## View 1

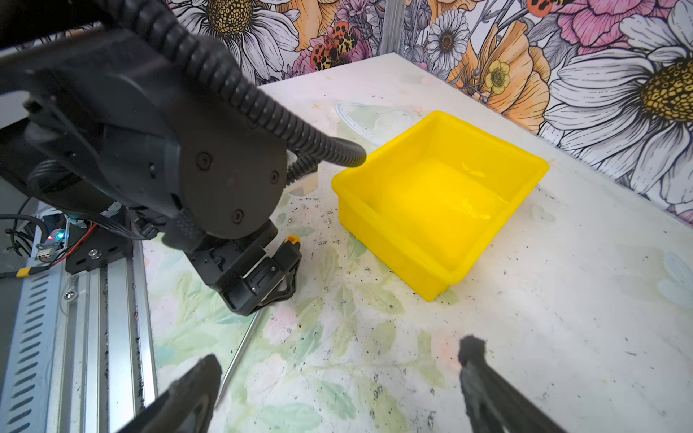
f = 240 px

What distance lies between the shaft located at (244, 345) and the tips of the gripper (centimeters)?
Approx. 20.4 cm.
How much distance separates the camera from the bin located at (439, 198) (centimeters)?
Approx. 37.9 cm.
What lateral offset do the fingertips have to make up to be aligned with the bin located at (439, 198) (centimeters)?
Right by 16.0 cm.
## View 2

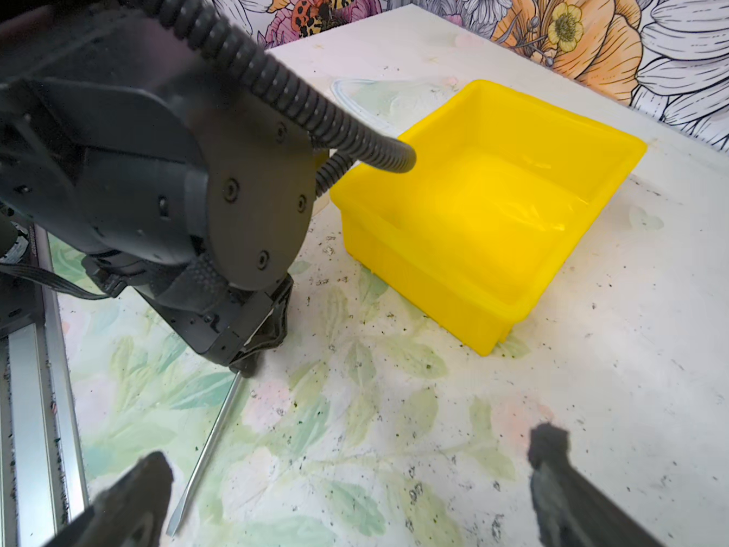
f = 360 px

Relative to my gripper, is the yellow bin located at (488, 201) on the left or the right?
Right.
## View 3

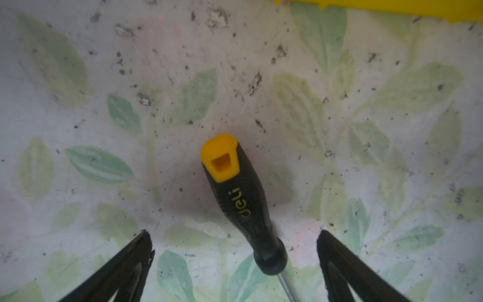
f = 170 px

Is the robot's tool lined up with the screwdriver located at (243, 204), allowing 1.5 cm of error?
Nope.
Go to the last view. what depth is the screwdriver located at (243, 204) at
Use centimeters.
Approx. 8.5 cm.
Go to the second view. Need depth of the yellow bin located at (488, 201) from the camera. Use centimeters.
Approx. 39.3 cm.
